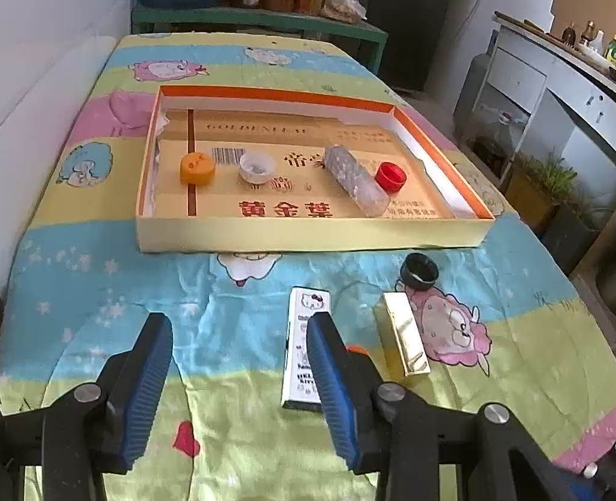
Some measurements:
i need the depth for the counter @ (246, 479) About 15.3 cm.
Is point (341, 33) less than 200 cm from the camera? Reply YES or NO. YES.
Point (158, 172) or point (327, 296), which one's closer? Point (327, 296).
From the camera, how far is point (78, 60)? About 34.5 cm.
How far off is the shallow cardboard tray @ (309, 237) from whoever took this picture? About 25.8 cm.
What's the camera depth reading for point (97, 409)? About 6.7 cm.
